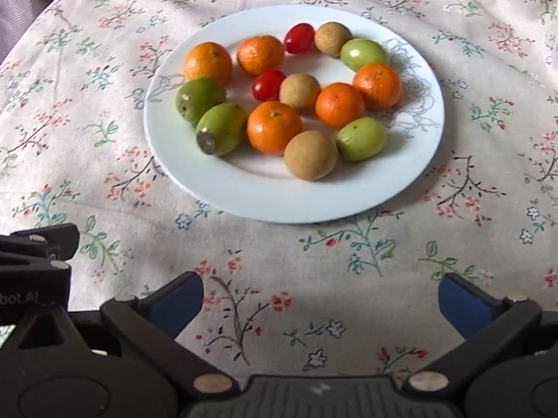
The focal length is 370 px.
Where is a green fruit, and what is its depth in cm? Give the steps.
Location: (362, 139)
Endpoints: (353, 121), (370, 156)
Apparent span = sqrt((370 - 353)**2 + (156 - 121)**2) = 39 px
Real span ~ 2.3 cm
Distance = focal length * real span / apparent span = 370 * 2.3 / 39 = 21.8 cm
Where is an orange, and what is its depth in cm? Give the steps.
Location: (274, 124)
Endpoints: (254, 147), (289, 106)
Apparent span = sqrt((289 - 254)**2 + (147 - 106)**2) = 54 px
Real span ~ 3.2 cm
Distance = focal length * real span / apparent span = 370 * 3.2 / 54 = 21.9 cm
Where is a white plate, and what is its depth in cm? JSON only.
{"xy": [249, 184], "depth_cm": 20.4}
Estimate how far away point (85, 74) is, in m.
0.265
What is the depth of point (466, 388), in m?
0.056
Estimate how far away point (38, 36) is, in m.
0.292
